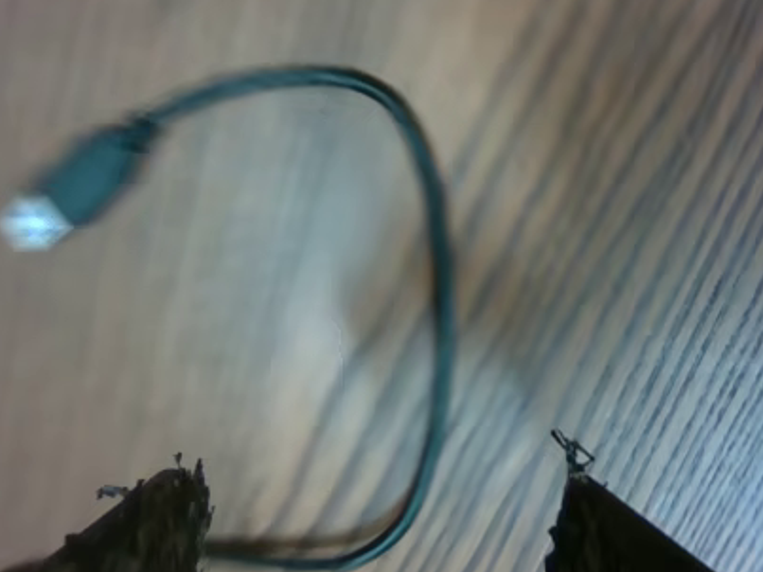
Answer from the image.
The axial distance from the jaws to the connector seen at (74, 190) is 9cm.
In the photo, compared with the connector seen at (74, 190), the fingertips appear lower.
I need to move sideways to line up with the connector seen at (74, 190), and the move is 9cm to the left.
